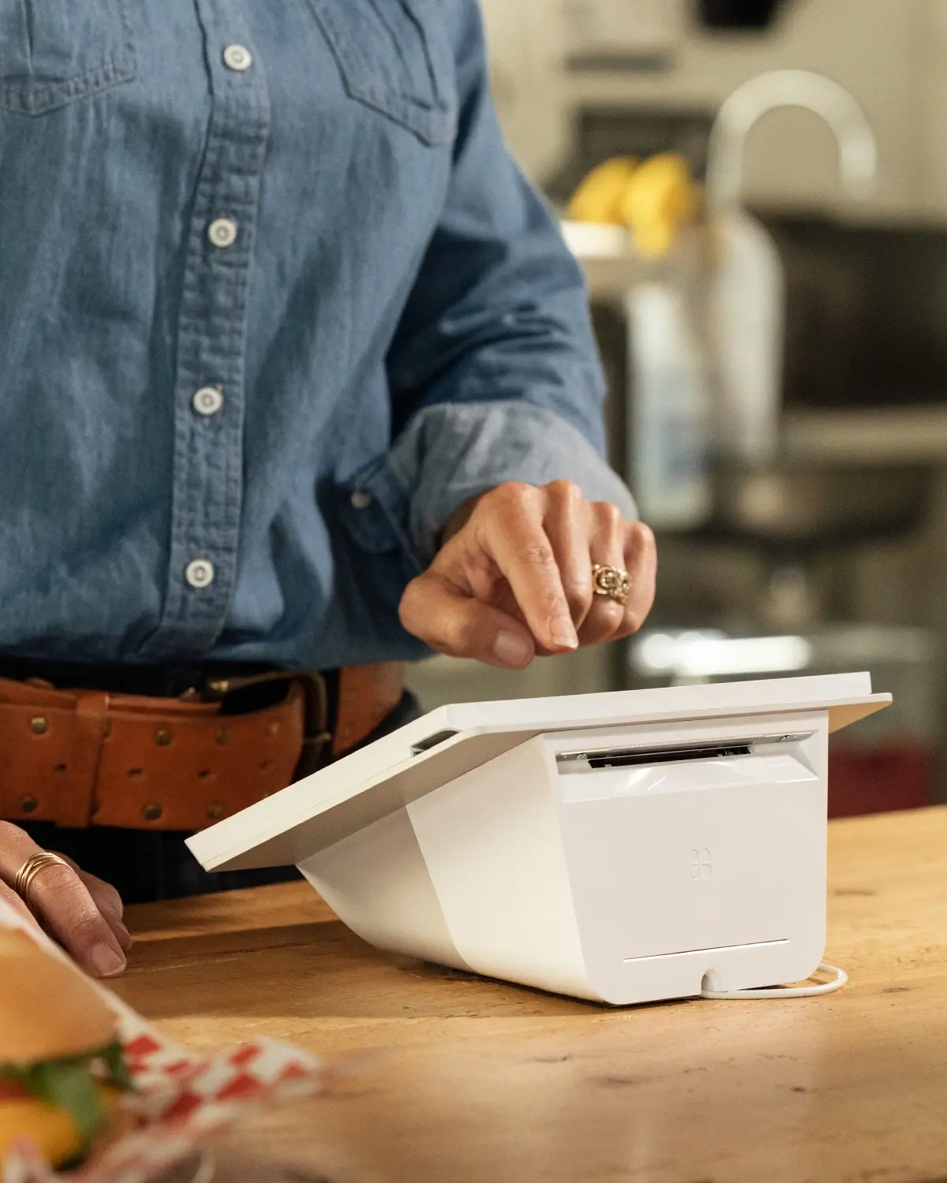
Q: Say the depth of the shirt cuff. (in mm) No need to be exact. Just the number.
A: 913
Q: Need depth of the white printer housing from the camera. (in mm) No need to be exact. Just the number.
A: 717
Q: Straight-line distance, the belt buckle at (312, 709) to the white printer housing at (578, 835)? (in mm) No need to be exact. Just the number.
A: 231
Q: Would you say the belt buckle or the blurred bottle at (665, 409) is farther from the camera?
A: blurred bottle
Q: Tell me how far into the scene the surface at (471, 783) sits, measured from the camera. (in mm) No need to be exact. Just the number.
A: 739
Q: For this image, determine the depth of the surface at (18, 251). (in mm) No need to be exact. Just the number.
A: 849
Q: The surface at (253, 386) is how far from the camera? (in mm) No need to be exact. Just the number.
A: 913
